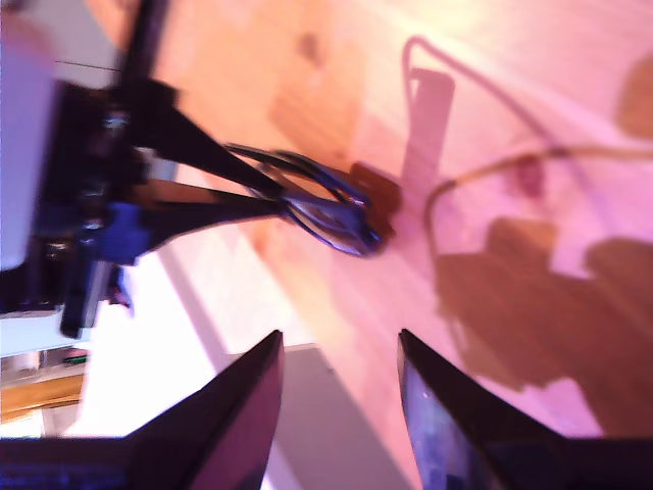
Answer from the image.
<question>Distance from camera: which is greater, the spot at pixel column 11, row 182 or the spot at pixel column 77, row 280?</question>
<answer>The spot at pixel column 77, row 280.</answer>
<question>Distance from camera: which is greater, the spot at pixel column 340, row 467 or the spot at pixel column 396, row 138?</question>
<answer>The spot at pixel column 340, row 467.</answer>
<question>Distance from camera: which is greater, the held sunglasses at column 327, row 204 or the spot at pixel column 579, row 281?</question>
<answer>The held sunglasses at column 327, row 204.</answer>
<question>Distance from camera: which is greater, the spot at pixel column 412, row 225 or the spot at pixel column 170, row 456?</question>
<answer>The spot at pixel column 412, row 225.</answer>
<question>What's the length of the vector from the spot at pixel column 579, row 281 to the held sunglasses at column 327, row 204? (Unit: millimeters)</question>
<answer>114mm.</answer>
